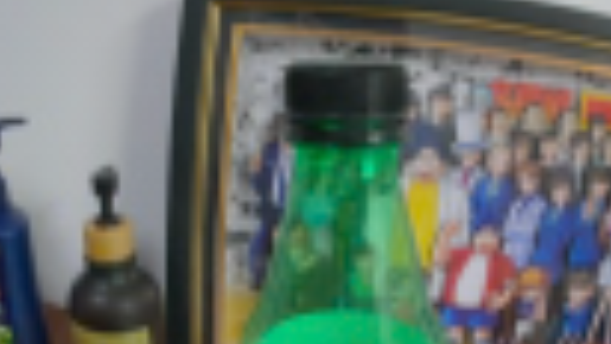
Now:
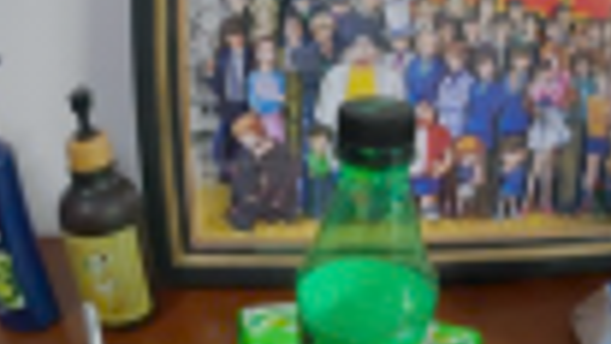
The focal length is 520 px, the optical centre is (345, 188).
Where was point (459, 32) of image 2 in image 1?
[535, 151]
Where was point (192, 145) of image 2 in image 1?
[227, 245]
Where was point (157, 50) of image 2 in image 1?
[198, 137]
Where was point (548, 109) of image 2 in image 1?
out of view
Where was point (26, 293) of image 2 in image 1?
out of view
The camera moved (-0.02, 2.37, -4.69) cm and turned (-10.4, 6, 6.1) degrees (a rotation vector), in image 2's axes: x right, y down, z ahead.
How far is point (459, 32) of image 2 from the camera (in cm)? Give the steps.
Match in image 1: (535, 151)
Lens distortion: too large to triangulate
Depth: about 44.0 cm
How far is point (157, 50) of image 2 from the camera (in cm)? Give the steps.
Match in image 1: (198, 137)
Lens distortion: too large to triangulate
Depth: about 40.8 cm
